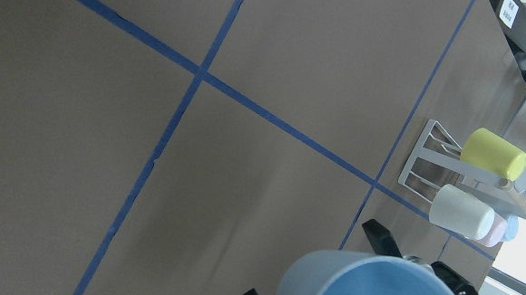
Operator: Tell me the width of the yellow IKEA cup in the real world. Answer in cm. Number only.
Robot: 5.9
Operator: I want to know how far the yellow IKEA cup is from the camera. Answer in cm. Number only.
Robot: 69.1
